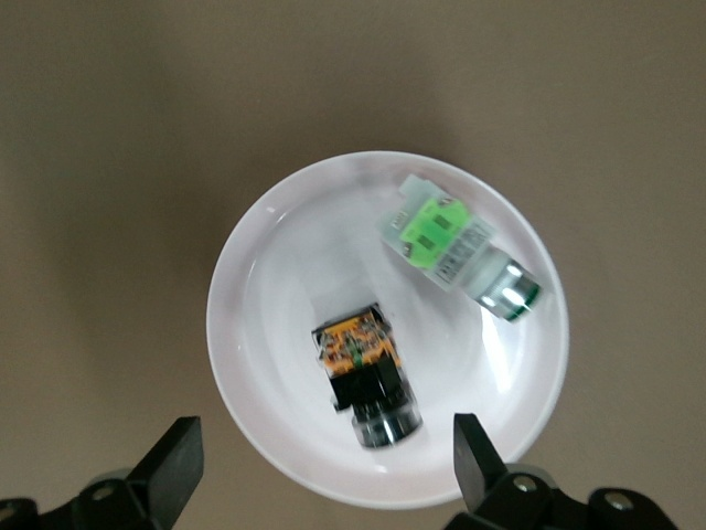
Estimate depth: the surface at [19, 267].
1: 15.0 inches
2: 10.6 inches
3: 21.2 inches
2
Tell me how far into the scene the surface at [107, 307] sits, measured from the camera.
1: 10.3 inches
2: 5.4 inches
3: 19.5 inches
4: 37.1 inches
1
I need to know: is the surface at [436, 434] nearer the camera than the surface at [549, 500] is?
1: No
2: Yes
1
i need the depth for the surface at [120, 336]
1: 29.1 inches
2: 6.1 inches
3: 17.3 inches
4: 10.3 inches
4
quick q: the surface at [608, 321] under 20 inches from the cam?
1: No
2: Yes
2
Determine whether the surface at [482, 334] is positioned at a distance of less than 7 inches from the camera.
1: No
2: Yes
1
